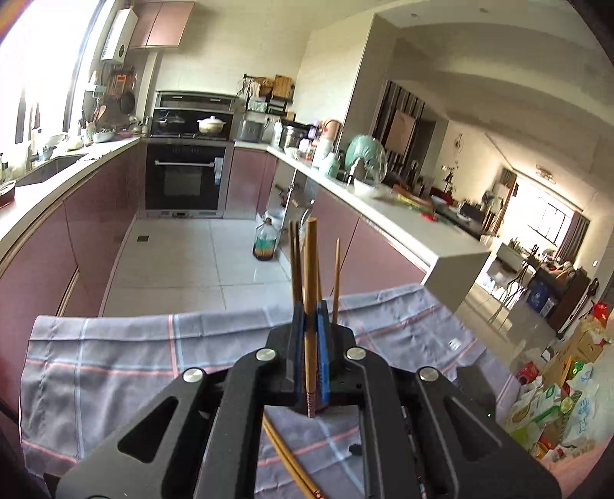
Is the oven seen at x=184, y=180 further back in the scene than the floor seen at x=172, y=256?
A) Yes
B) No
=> A
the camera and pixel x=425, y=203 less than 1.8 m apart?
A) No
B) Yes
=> B
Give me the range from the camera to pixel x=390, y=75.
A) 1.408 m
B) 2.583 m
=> B
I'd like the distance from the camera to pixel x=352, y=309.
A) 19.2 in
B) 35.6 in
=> A
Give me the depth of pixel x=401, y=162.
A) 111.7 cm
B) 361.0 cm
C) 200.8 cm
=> B
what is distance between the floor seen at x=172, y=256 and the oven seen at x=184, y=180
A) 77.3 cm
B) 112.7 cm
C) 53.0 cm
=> A
